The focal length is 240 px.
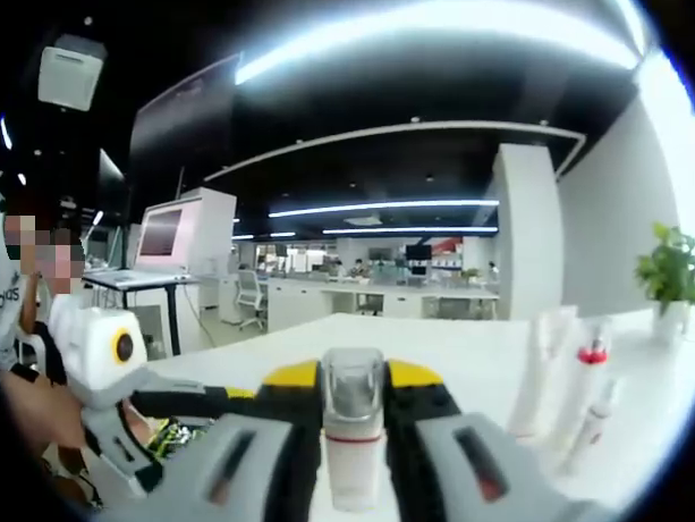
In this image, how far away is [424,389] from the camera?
82 millimetres

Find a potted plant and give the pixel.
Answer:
(668, 279)

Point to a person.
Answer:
(13, 308)

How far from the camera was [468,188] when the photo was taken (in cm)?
379.3

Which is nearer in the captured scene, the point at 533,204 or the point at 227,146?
the point at 227,146

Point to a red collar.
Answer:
[593,356]

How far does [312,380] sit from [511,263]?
2805mm

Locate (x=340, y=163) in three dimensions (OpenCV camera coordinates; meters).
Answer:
(-0.111, -1.525, 3.531)

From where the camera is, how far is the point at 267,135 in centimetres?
281.3

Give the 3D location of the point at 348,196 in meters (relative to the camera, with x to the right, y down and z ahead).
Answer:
(0.021, -1.316, 4.772)

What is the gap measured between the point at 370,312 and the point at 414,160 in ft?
7.744

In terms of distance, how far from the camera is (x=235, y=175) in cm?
395.8

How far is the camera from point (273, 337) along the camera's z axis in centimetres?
69.4

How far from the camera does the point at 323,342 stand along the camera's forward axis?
2.225 ft

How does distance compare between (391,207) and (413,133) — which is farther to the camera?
(391,207)

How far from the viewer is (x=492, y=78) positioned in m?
1.451

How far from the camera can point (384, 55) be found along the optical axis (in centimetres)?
149.1

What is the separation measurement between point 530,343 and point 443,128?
288.8cm

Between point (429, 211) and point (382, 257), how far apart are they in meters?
1.389

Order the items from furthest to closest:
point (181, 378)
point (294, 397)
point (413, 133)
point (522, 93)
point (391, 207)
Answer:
1. point (391, 207)
2. point (413, 133)
3. point (522, 93)
4. point (181, 378)
5. point (294, 397)
